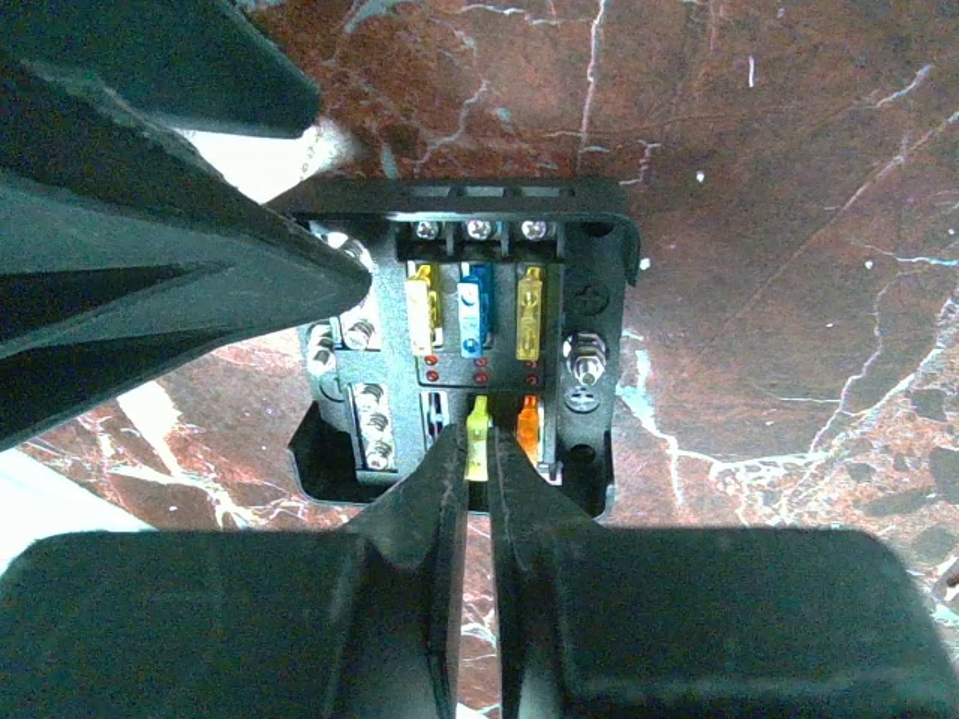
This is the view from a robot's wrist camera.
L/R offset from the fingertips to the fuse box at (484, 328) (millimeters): 6 right
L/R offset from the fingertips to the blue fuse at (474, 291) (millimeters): 4 right
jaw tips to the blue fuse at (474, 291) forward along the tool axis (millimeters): 15
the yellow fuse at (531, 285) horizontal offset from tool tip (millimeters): 16 right
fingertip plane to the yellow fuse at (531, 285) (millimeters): 14
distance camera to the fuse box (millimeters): 137
